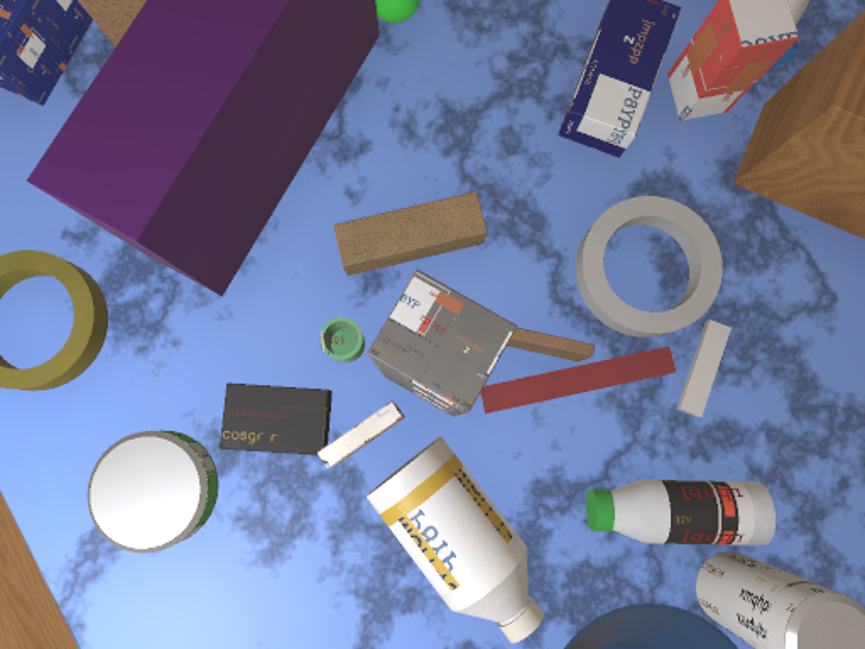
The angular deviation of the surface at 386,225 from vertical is 90°.
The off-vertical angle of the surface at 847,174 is 0°.
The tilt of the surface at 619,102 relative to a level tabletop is 0°.
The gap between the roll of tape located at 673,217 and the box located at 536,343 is 3cm.
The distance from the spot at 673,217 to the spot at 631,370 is 12cm.
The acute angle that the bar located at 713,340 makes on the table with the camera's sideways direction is 68°.
